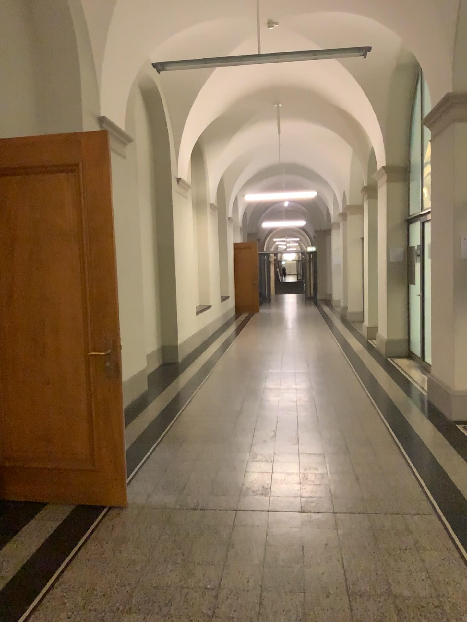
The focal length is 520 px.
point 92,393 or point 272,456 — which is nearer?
point 92,393

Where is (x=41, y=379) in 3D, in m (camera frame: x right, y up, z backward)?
(-1.25, -0.45, -3.38)

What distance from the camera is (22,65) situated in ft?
14.8

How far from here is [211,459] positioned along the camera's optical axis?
4.10 m

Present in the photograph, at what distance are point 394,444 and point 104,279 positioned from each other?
2.69m

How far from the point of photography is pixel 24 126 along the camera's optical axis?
4535 millimetres

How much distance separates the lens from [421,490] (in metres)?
3.43

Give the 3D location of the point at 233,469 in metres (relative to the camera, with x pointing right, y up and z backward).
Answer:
(-0.01, -1.20, -3.89)

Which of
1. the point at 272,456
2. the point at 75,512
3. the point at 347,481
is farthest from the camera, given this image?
the point at 272,456

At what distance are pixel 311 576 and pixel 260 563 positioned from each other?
0.27 metres

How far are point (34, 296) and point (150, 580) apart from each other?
6.05 ft

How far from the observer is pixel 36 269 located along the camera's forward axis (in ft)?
10.9

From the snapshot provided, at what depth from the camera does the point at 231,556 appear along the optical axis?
8.93 ft

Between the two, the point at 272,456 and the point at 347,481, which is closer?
the point at 347,481

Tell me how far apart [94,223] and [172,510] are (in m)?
1.84

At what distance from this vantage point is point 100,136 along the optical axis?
3.18 metres

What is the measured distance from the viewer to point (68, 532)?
301cm

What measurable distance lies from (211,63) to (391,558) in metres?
3.42

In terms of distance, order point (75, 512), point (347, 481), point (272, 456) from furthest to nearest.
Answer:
point (272, 456) > point (347, 481) > point (75, 512)

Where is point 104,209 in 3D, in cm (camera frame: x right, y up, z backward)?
(-80, 62, -320)

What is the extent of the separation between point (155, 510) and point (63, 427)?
2.62ft

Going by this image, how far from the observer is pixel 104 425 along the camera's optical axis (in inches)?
129

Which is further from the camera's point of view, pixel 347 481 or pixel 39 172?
pixel 347 481
